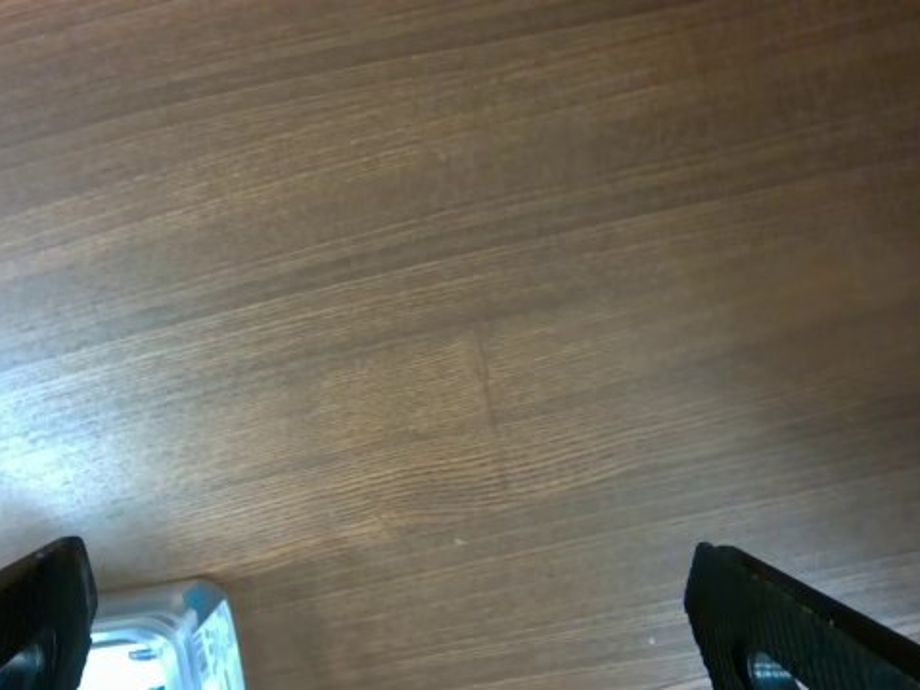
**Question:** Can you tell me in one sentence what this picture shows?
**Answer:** It shows a brown wood-grain surface seen from above, with two black gripper fingers and part of a clear plastic object along the bottom edge.

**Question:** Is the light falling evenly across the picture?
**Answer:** No, there is a bright glare on the left while the right side is darker.

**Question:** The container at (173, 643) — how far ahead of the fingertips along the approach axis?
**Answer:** 12.5 cm

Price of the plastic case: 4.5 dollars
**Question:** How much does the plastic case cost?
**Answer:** The plastic case costs 4.5 dollars.

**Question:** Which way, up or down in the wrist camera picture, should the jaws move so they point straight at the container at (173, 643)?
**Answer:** down

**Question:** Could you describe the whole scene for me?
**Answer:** A brown surface with streaky wood grain fills most of the view and is largely bare. Black gripper fingers poke in at the lower left and lower right corners. Next to the left one is part of a clear, box-like plastic object with something white inside.

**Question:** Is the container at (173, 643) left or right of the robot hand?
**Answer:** left

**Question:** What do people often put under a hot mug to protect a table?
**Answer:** A coaster

